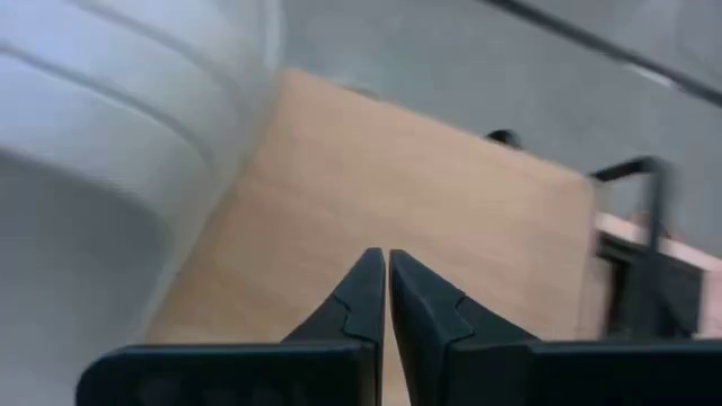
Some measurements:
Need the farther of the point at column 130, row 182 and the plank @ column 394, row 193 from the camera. the plank @ column 394, row 193
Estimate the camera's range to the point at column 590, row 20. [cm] 137.0 cm from the camera.
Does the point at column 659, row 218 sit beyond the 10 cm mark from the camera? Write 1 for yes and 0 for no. 1
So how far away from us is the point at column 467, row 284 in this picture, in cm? Looks like 16.9 cm.
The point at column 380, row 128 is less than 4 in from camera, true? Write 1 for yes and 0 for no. 0
